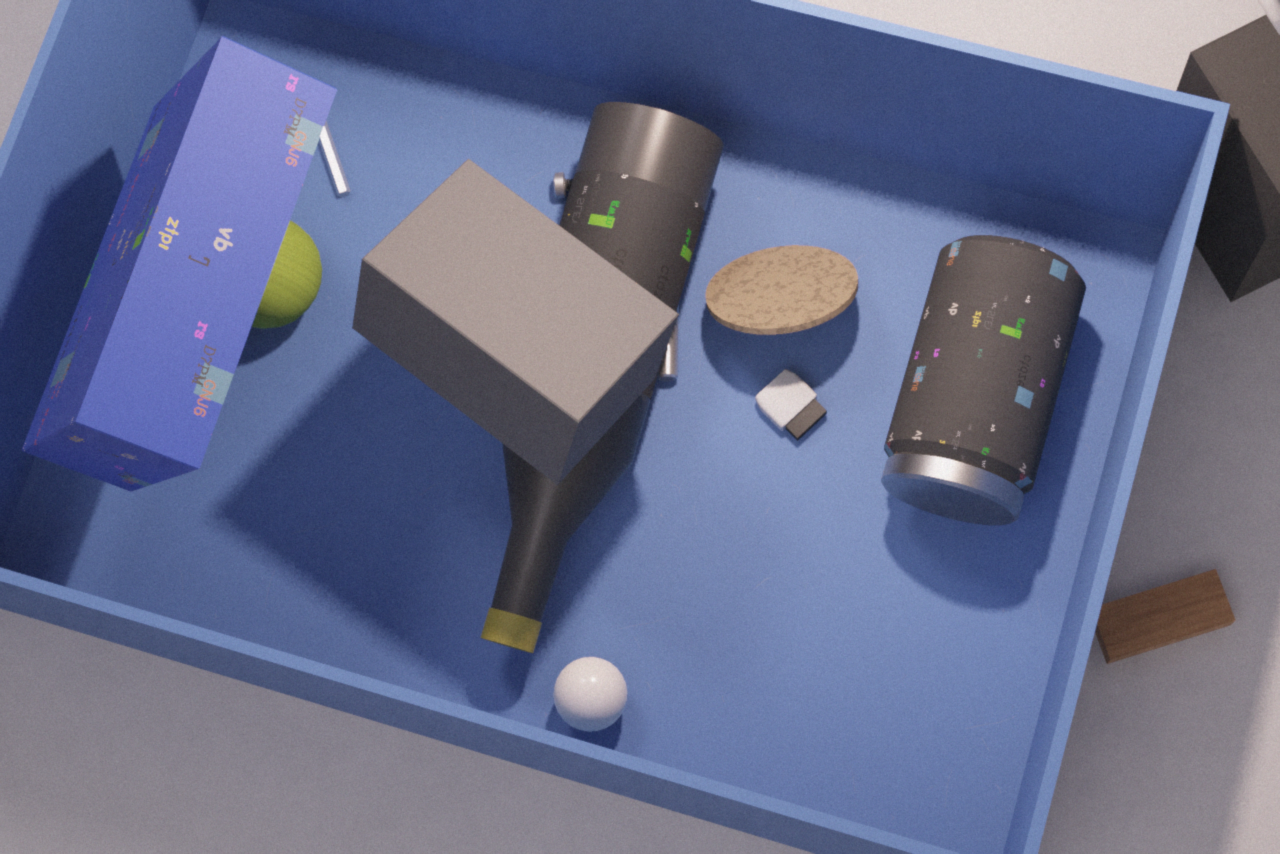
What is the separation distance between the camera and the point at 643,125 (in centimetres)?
120.4

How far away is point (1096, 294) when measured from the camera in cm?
125.5

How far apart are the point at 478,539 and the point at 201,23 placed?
369mm

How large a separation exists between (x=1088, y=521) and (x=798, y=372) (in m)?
0.182

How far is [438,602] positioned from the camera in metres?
1.237

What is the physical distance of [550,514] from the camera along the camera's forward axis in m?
1.191

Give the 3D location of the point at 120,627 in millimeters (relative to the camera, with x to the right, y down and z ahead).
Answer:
(-267, 103, 1137)

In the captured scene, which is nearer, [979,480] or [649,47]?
[979,480]

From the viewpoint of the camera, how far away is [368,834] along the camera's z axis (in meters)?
1.209

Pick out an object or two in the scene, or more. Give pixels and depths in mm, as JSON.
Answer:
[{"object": "block", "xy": [1163, 616], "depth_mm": 1190}, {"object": "jar", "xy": [982, 379], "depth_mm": 1161}]

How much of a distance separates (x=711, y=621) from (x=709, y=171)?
0.816 feet

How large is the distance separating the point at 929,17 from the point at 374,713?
1.713ft

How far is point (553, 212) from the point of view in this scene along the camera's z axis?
1294 millimetres

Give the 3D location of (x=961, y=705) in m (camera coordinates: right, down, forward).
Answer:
(0.174, 0.151, 1.199)

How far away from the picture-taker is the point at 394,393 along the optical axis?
4.174ft

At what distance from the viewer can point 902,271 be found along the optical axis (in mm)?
1267
